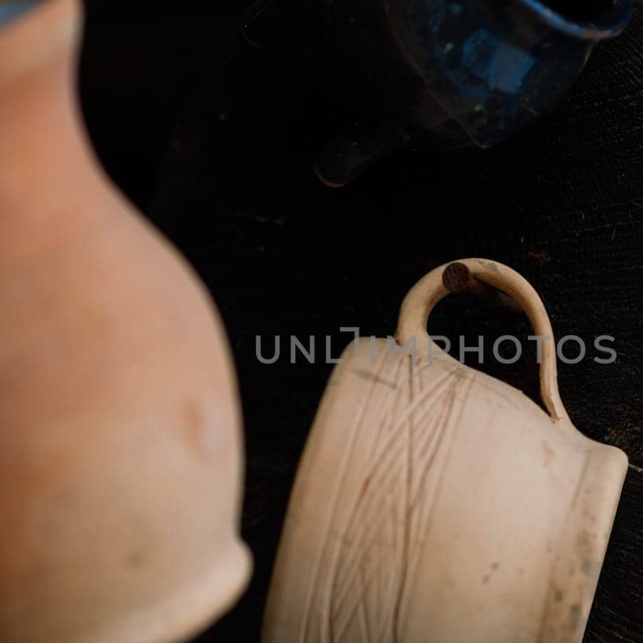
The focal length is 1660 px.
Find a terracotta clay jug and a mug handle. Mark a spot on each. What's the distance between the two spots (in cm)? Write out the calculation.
Terracotta clay jug: at (442, 522), depth: about 45.6 cm
Mug handle: at (507, 286), depth: about 48.7 cm
Difference in the image plane: about 6.9 cm
Depth difference = 48.7 - 45.6 = 3.1 cm
Total distance = sqrt(difference in the image plane^2 + depth difference^2) = sqrt(6.9^2 + 3.1^2) = 7.6 cm
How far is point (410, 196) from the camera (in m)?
0.548
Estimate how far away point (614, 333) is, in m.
0.530
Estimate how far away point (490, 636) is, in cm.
47.1
